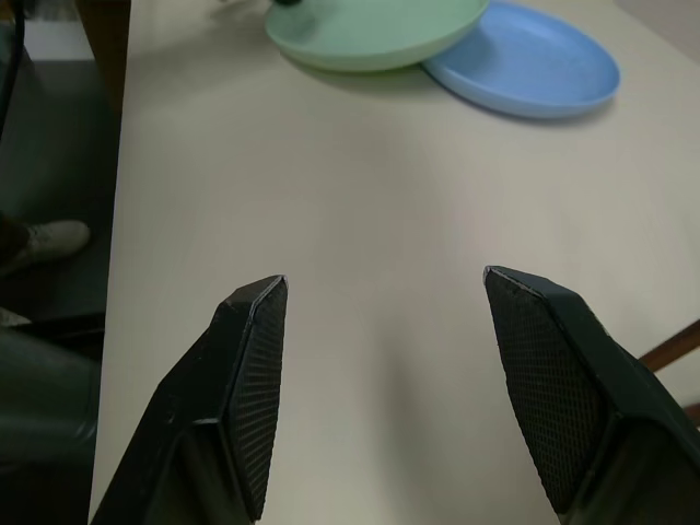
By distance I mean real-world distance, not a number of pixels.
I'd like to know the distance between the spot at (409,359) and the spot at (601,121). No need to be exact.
I'd say 29 centimetres.

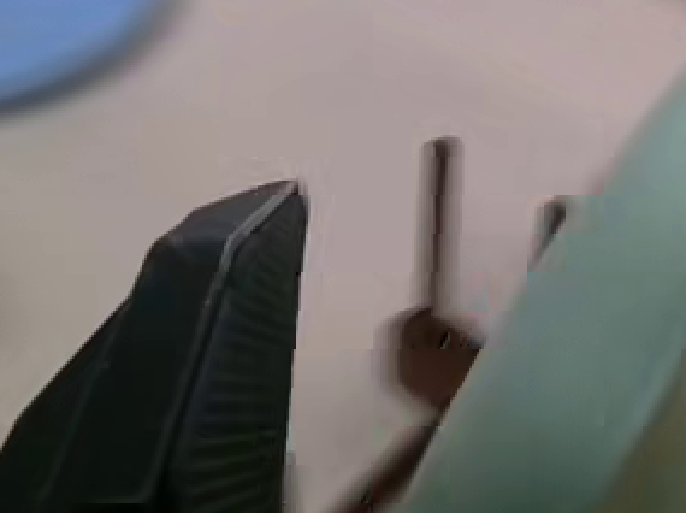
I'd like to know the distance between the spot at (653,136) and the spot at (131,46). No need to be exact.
I'd say 38 centimetres.

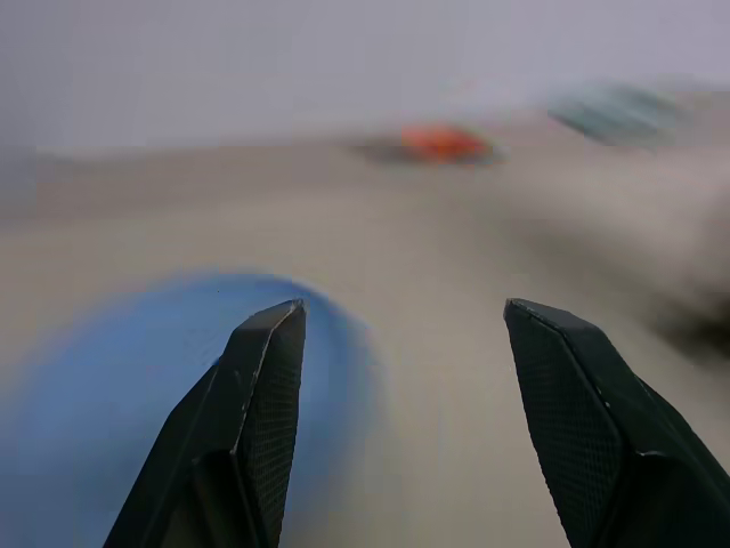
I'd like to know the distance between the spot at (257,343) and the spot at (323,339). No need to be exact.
I'd say 20 centimetres.

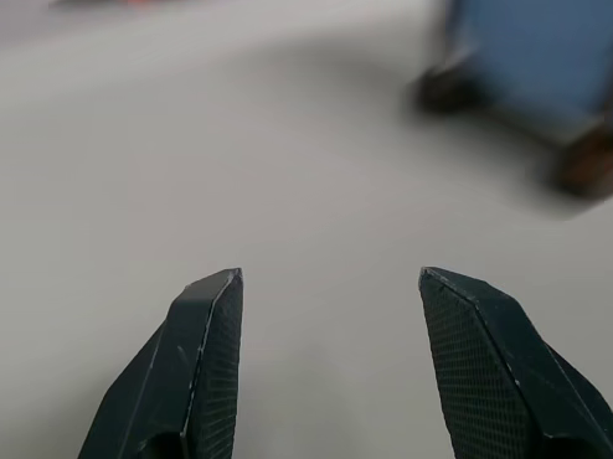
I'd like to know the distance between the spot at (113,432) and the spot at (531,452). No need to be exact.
I'd say 5 centimetres.

